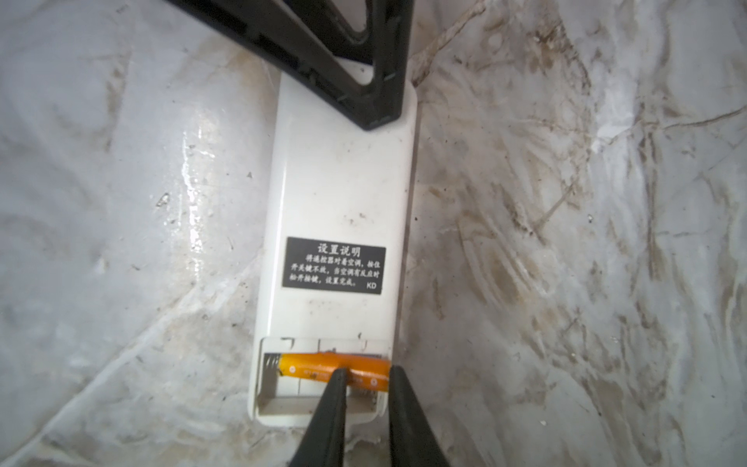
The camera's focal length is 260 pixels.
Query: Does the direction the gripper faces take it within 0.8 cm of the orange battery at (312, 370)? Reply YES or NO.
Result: NO.
